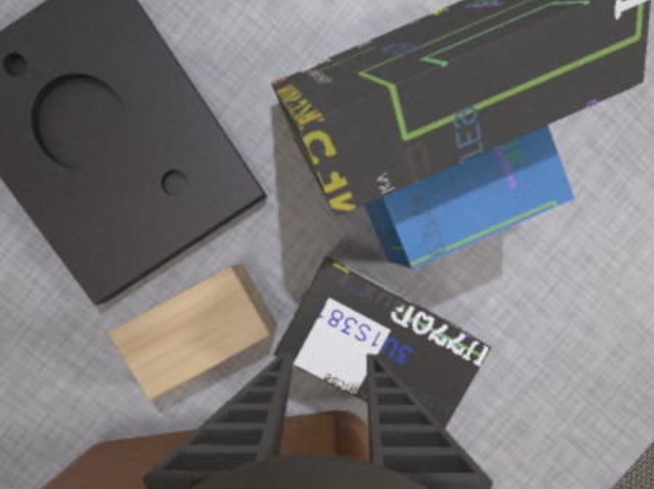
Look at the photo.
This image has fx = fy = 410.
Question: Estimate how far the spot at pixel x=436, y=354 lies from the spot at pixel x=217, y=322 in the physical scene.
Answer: 9.7 centimeters

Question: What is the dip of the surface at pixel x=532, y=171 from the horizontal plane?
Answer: 0°

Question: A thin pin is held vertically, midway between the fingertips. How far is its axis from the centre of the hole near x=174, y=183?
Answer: 9.9 centimeters

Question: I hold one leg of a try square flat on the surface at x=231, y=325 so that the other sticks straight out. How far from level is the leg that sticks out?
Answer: 90°

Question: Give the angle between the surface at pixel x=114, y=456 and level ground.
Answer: 90°

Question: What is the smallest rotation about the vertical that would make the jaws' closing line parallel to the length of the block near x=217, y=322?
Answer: 29°

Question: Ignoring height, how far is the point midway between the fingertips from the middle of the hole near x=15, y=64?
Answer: 18.5 centimeters

